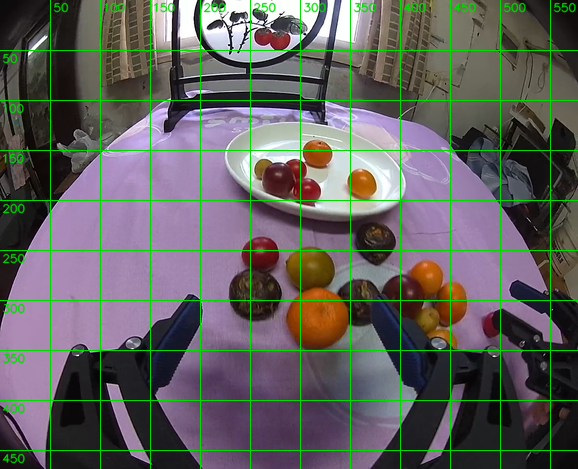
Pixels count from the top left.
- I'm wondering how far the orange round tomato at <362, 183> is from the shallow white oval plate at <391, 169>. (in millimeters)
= 91
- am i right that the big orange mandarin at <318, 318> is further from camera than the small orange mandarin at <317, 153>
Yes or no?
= No
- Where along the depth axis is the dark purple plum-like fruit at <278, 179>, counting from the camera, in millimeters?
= 238
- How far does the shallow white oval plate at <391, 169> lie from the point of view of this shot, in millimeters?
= 308
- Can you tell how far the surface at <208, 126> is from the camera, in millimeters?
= 399
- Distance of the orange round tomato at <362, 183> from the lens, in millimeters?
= 262
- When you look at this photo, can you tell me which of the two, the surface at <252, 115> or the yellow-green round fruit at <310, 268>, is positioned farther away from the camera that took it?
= surface at <252, 115>
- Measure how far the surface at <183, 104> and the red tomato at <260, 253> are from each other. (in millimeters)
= 467
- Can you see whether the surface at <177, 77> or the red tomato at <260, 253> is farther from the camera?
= surface at <177, 77>
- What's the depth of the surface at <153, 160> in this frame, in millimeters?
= 303
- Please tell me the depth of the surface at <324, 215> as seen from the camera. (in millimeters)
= 215
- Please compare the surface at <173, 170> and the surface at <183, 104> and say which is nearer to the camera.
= surface at <173, 170>
